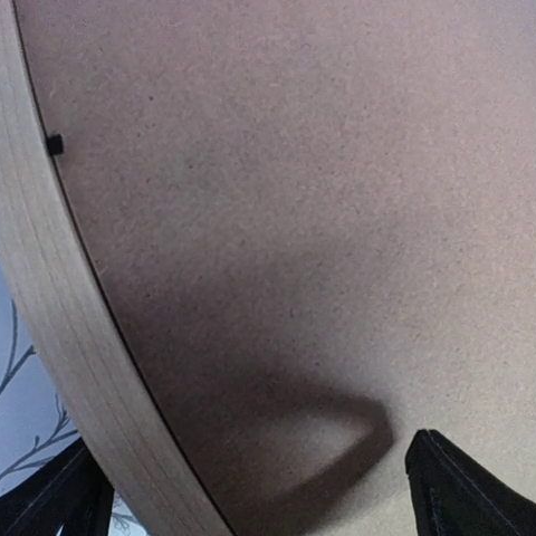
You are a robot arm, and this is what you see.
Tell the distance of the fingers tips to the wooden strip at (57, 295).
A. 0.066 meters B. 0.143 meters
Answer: A
